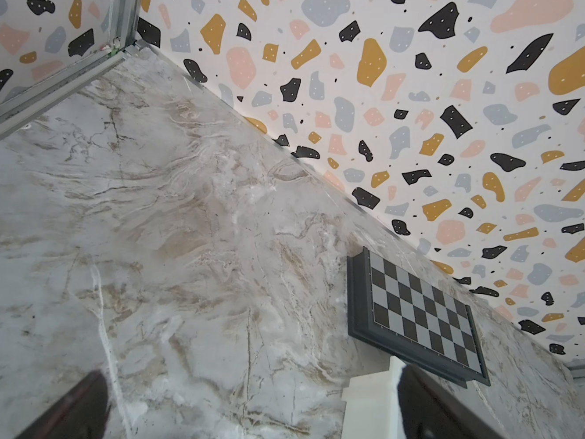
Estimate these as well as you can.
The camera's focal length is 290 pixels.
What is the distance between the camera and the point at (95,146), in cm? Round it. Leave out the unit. 33
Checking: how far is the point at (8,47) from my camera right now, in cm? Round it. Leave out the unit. 30
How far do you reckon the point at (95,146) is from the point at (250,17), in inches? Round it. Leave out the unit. 11
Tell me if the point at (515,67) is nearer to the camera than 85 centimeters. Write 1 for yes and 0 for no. 1
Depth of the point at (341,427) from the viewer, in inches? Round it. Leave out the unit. 14
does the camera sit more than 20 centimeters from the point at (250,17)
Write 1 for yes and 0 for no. 1
